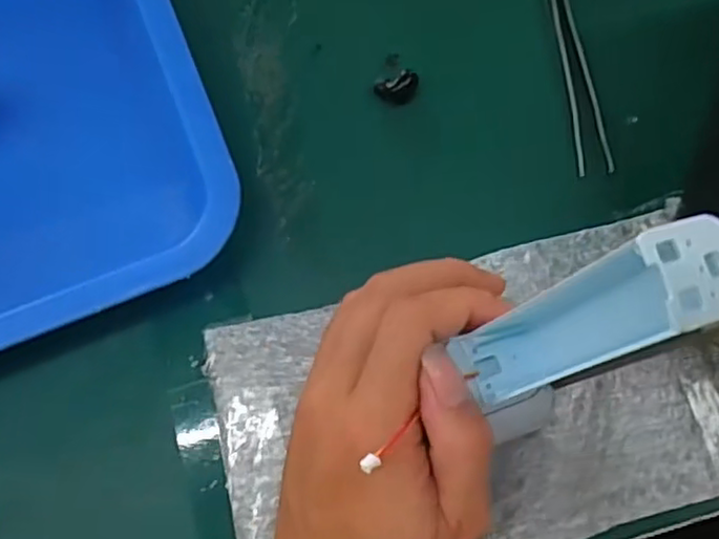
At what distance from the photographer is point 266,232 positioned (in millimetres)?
334

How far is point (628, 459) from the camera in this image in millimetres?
299

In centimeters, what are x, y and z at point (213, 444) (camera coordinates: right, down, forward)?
(-6.3, 7.6, 31.4)

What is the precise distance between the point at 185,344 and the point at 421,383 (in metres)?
0.134

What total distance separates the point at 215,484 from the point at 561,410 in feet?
0.489

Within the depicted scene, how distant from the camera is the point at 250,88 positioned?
0.351 meters

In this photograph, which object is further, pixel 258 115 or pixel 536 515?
pixel 258 115

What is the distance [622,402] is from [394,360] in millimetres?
127

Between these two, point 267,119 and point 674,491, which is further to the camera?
point 267,119

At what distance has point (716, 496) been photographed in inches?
11.66

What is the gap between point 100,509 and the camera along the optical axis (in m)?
0.316

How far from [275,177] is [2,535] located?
0.648 ft

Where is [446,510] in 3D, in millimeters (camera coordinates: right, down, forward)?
(28, 78, 232)

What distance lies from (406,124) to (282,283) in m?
0.097

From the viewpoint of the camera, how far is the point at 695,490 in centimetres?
29.6

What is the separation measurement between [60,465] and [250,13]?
0.761 feet

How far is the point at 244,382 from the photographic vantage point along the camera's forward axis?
0.315 metres

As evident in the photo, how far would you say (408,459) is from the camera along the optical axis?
22.8cm

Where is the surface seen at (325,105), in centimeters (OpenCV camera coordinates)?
(-1.6, -8.0, 34.9)

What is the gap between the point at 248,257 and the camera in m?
0.333
